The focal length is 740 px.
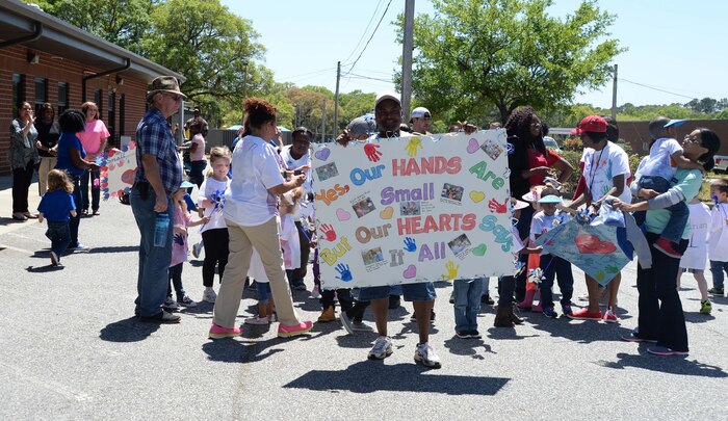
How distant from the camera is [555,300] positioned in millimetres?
8609

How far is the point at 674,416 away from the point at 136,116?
111 ft

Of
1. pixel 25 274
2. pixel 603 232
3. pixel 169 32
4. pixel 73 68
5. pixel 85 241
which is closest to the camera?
pixel 603 232

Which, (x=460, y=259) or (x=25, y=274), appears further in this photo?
(x=25, y=274)

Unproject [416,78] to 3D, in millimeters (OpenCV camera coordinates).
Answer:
(2635, -6626, 37062)

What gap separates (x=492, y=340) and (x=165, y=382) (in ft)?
9.65

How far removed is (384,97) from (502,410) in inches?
98.8

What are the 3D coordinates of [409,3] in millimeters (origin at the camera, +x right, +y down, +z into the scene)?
(1063, -4863, 17359)

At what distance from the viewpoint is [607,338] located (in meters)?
6.79

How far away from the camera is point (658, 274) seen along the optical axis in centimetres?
627

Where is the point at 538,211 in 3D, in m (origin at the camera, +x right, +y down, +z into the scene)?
(1.85, 0.01, 7.84)

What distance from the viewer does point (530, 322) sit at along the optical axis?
7.39 metres

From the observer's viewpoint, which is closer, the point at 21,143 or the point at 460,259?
the point at 460,259

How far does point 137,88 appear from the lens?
35.4 m

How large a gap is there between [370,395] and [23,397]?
2.18 m

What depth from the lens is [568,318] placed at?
7578 mm

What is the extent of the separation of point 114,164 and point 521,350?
19.9ft

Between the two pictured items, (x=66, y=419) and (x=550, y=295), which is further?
(x=550, y=295)

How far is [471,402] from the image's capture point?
15.9 feet

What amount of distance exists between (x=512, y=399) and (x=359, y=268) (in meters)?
1.51

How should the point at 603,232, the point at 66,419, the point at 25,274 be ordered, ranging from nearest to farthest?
the point at 66,419 → the point at 603,232 → the point at 25,274

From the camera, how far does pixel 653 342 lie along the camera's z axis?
6543 millimetres

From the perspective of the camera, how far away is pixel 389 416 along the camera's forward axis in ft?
14.9
